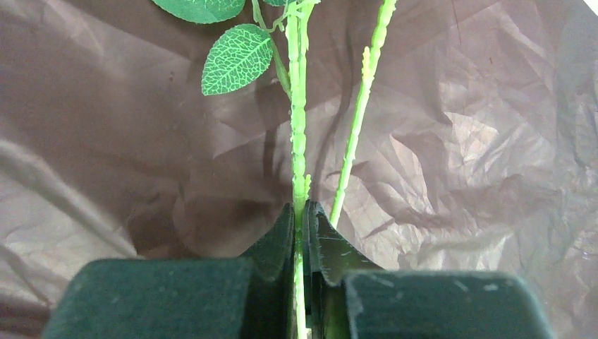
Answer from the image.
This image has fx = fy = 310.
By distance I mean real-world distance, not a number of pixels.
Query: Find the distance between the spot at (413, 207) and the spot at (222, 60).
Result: 132 millimeters
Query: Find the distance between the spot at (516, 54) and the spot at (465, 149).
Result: 61 millimeters
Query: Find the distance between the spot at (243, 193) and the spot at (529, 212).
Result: 198 millimeters
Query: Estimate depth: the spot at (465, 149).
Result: 182 millimeters
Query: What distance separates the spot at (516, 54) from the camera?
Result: 176 millimeters
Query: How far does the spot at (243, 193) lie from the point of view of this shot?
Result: 137 millimeters
